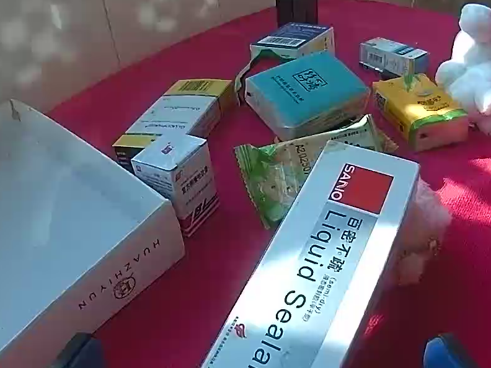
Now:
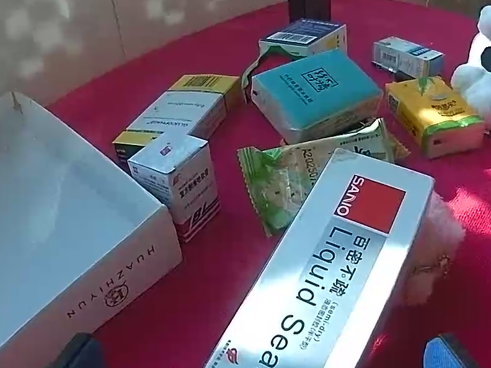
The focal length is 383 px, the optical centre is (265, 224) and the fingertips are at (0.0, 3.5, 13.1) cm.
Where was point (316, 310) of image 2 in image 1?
[315, 285]
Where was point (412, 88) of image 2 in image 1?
[398, 85]
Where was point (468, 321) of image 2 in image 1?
[459, 303]
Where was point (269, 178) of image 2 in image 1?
[265, 174]
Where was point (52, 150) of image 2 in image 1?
[54, 154]
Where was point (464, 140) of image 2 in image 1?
[449, 134]
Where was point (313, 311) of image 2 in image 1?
[313, 286]
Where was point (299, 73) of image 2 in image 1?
[290, 74]
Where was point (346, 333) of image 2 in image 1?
[344, 305]
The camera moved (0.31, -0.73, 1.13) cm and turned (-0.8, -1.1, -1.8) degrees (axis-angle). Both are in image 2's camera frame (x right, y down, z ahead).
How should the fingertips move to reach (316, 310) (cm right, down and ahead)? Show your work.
In image 1: (315, 285)
Lens distortion: small
Without the rotation = (315, 285) rotated by (0.8, 1.1, 1.8) degrees = (321, 281)
Shift in y = 281 - 310 = -29 px
Pixels from centre = 281 - 224 = 57 px
Depth = (focal length * move down - pixels from centre * move ahead) / shift = (383 * (-0.73) - 57 * 1.13) / (-29) = (-279.59 - 64.41) / (-29) = -344 / (-29) = 11.9 cm
Right of the camera = (x - centre x) * depth / focal length = (316 - 265) * 11.9 / 383 = 1.6 cm
Down from the camera = (y - centre y) * depth / focal length = (310 - 224) * 11.9 / 383 = 2.7 cm
From the fingertips = (right, down, depth) - fingertips = (1.6, 2.7, 11.9) - (0.0, 3.5, 13.1) = (1.6, -0.8, -1.2) cm
Would closing now pinch that exact spot? maybe
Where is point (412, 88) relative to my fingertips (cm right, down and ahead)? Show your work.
In image 1: (398, 85)
Lens distortion: too large to triangulate
Estimated depth ~ 27.2 cm
Right of the camera ~ 11.6 cm
Down from the camera ~ -10.7 cm
From the fingertips = (right, down, depth) - fingertips = (11.6, -10.7, 27.2) - (0.0, 3.5, 13.1) = (11.6, -14.2, 14.1) cm
Would closing now pinch that exact spot? no
